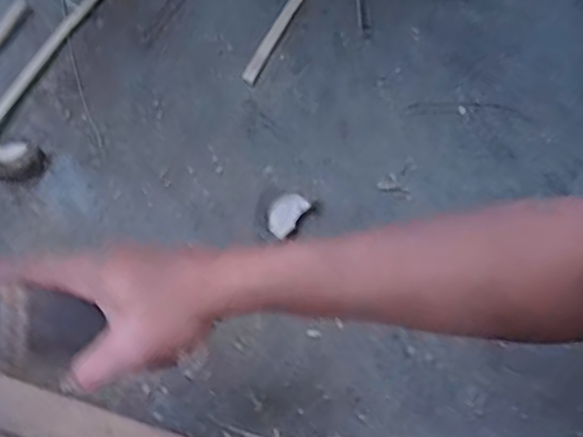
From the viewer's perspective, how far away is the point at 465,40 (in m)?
0.83

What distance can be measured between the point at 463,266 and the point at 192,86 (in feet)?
1.50

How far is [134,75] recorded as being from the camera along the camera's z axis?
2.503ft

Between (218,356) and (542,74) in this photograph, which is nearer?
(218,356)

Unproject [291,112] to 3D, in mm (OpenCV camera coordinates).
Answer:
(-4, -122, 768)

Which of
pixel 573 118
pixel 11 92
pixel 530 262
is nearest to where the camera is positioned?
pixel 530 262

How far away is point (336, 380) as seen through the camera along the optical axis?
0.68 metres

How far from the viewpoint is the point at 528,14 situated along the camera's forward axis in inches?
33.78

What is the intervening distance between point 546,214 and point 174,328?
225 millimetres

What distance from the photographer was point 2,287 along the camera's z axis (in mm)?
365

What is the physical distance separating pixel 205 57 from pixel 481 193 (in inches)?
13.98

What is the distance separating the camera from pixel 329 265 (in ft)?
1.28

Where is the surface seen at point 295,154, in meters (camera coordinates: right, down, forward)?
(0.002, -0.071, 0.747)

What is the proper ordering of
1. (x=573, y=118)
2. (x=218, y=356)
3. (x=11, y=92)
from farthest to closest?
(x=573, y=118) → (x=11, y=92) → (x=218, y=356)

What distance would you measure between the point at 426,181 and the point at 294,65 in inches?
8.06

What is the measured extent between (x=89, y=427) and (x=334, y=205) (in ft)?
1.16

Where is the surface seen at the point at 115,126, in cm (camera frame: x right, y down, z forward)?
(-20.6, -10.7, 73.6)

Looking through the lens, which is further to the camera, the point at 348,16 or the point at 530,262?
the point at 348,16

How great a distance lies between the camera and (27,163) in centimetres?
69.5

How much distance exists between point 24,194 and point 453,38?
541 millimetres

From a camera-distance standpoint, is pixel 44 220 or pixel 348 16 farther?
pixel 348 16

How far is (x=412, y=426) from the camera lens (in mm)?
673

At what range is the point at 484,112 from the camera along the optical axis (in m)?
0.81
